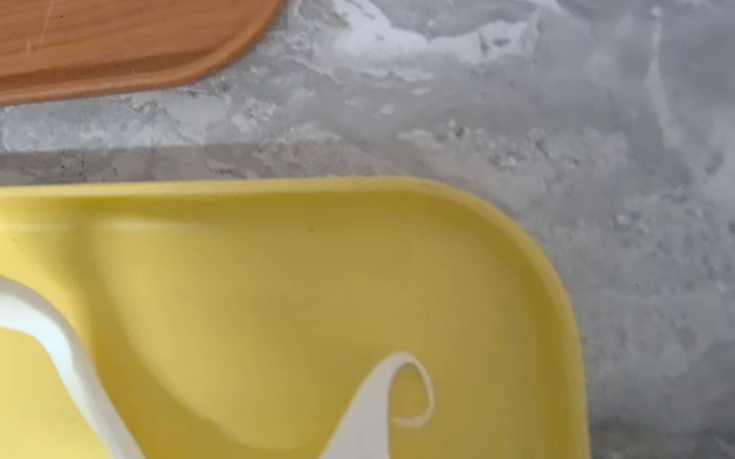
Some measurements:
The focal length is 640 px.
please estimate depth for the spot at pixel (377,433)
In inches, please.
5.6

please estimate depth for the spot at pixel (582,250)
In inches, please.
6.4

please estimate depth for the spot at pixel (154,158)
In inches, please.
6.5

please estimate depth for the spot at pixel (1,421)
In inches, please.
6.0

please estimate depth for the spot at pixel (369,167)
In inches, please.
6.5

please estimate depth for the spot at pixel (411,301)
In inches, please.
6.1

